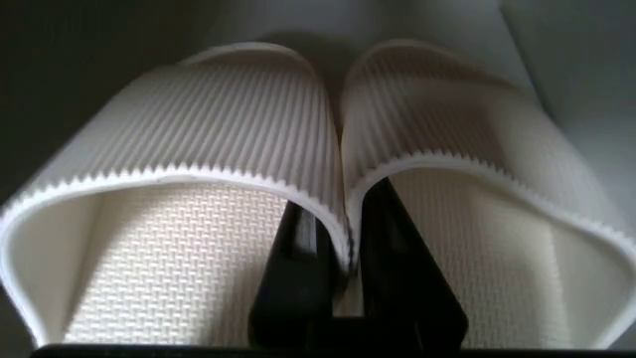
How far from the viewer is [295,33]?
0.266 meters

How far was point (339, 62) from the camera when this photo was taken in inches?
10.97

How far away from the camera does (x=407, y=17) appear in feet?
0.899

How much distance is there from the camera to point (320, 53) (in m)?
0.276

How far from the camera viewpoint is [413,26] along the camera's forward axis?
0.904 ft
